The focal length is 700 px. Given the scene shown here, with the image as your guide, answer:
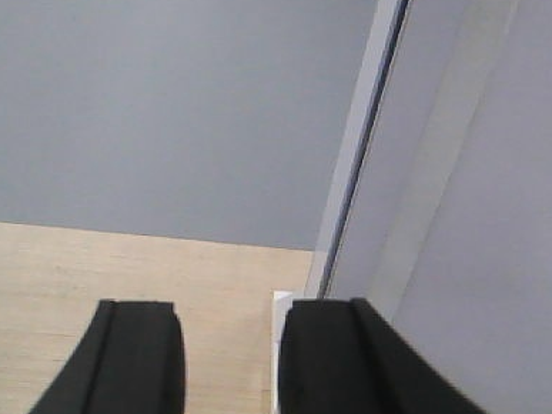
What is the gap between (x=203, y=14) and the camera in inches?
83.22

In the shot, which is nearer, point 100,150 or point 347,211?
point 347,211

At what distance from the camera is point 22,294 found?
1.275 m

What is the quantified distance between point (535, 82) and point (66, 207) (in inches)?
46.47

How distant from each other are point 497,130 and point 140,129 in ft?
4.275

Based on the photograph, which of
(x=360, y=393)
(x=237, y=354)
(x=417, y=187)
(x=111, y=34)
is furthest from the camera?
(x=111, y=34)

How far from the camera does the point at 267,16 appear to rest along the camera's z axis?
7.048ft

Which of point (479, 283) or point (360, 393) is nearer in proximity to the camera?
point (360, 393)

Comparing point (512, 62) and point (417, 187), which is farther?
point (417, 187)

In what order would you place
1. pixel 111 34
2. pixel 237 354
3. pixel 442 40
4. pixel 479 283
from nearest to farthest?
pixel 442 40, pixel 479 283, pixel 237 354, pixel 111 34

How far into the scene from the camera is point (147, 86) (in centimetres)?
181.3

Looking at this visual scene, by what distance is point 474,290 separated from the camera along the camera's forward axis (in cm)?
58.1

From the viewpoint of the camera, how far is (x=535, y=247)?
0.548 metres

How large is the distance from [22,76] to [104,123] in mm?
295

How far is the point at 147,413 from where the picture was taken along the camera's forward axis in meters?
0.086

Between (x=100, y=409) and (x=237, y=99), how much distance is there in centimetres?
175.7

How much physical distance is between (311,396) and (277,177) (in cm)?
152.4

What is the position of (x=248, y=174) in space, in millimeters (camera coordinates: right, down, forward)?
(-62, -73, 1609)

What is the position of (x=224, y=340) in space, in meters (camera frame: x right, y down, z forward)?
(-0.092, 0.237, 1.281)

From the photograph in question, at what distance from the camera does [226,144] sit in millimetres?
1679

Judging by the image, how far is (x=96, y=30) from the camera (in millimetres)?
1981

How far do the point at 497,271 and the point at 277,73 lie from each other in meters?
1.432

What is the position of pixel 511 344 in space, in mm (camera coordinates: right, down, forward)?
(199, 116, 630)
